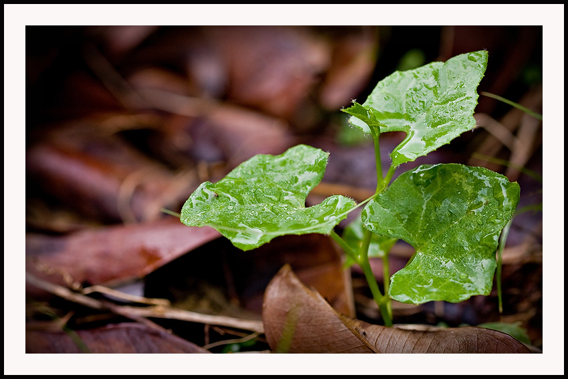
The green stem at [373, 279]: how wide? [meters] Just the number.
Answer: 0.003
Okay, and how long is the green seedling? [meters] Just the number.
Answer: 0.091
From the camera's point of view, which is nearer: the curled dead leaf at [351, 335] or the thin stick at [146, 311]?
Answer: curled dead leaf
camera to the green stem at [373, 279] distance pls
[meters] Just the number.
Answer: 0.152
